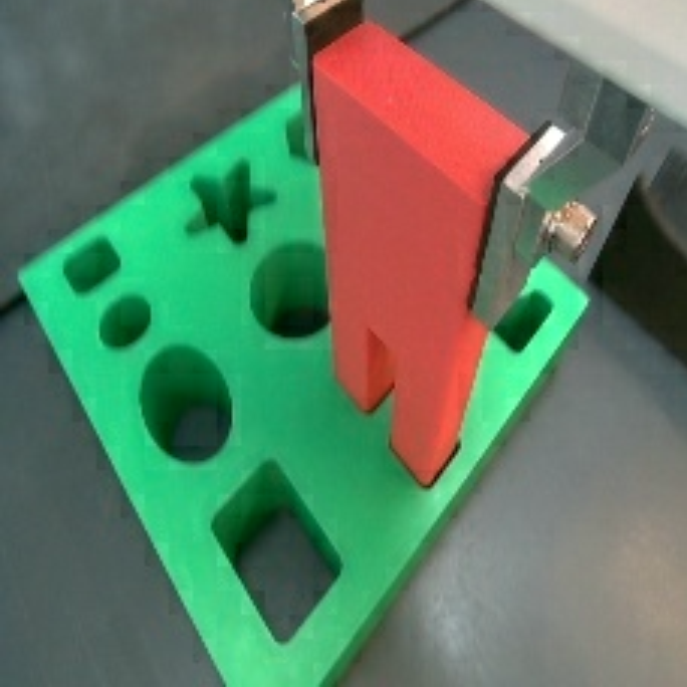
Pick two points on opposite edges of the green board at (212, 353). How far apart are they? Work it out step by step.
Physical size ~ 24.1 cm
Edge pixels: (57, 247), (448, 513)
Size in the image = sqrt((448 - 57)**2 + (513 - 247)**2) = 473 px
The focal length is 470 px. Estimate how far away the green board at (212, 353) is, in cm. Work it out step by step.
Distance from the camera = focal length * physical size / size in the image = 470 * 24.1 / 473 = 23.9 cm
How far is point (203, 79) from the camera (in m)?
0.366
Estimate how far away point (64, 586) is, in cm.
23.4
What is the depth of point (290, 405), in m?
0.230
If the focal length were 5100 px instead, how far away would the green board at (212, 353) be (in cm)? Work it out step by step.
Distance from the camera = focal length * physical size / size in the image = 5100 * 24.1 / 473 = 259.9 cm
